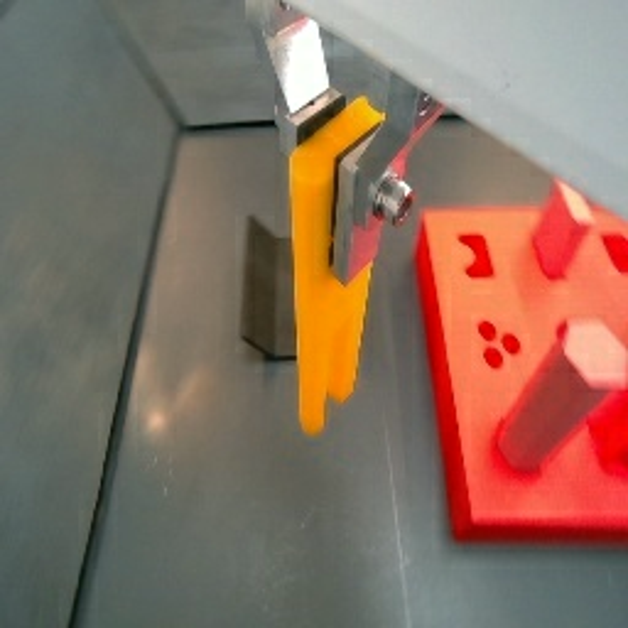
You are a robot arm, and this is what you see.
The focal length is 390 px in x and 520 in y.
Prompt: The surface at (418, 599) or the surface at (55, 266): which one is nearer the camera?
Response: The surface at (418, 599).

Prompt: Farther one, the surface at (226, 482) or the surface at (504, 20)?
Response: The surface at (226, 482).

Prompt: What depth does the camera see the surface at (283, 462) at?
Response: 13 inches.

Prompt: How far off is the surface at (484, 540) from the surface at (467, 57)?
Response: 12 inches.

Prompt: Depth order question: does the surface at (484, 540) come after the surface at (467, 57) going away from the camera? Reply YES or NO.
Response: YES.

